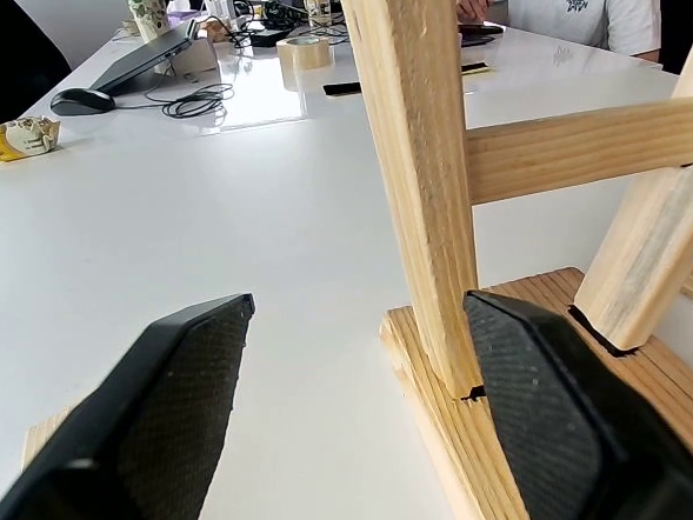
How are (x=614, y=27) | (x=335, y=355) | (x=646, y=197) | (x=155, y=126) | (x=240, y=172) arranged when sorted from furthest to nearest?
(x=614, y=27)
(x=155, y=126)
(x=240, y=172)
(x=335, y=355)
(x=646, y=197)

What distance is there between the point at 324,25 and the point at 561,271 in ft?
3.854

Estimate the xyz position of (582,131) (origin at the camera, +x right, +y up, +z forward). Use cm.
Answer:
(8.1, 4.4, 12.5)

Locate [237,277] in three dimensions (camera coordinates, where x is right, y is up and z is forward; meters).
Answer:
(-0.088, -0.014, 0.285)

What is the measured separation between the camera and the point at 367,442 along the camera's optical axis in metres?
0.178

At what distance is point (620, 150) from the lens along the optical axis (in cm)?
13.2

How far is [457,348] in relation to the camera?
150 mm

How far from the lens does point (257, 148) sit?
0.480 m

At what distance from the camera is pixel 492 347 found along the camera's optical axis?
81 mm

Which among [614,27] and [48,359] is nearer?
[48,359]

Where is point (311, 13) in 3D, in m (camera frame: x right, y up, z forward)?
(-0.109, 0.759, 1.146)

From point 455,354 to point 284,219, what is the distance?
0.236m

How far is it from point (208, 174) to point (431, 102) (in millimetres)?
381

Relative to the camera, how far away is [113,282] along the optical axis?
0.287 metres

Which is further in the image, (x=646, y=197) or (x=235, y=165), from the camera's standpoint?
(x=235, y=165)

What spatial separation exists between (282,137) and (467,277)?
433 millimetres

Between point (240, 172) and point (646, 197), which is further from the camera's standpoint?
point (240, 172)

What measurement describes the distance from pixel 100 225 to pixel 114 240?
0.125 feet

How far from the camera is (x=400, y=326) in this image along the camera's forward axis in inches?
7.97

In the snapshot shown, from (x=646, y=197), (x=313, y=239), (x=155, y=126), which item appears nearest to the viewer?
(x=646, y=197)

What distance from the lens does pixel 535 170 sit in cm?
12.7

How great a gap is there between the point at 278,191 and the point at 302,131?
0.561ft

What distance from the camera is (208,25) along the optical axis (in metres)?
1.037
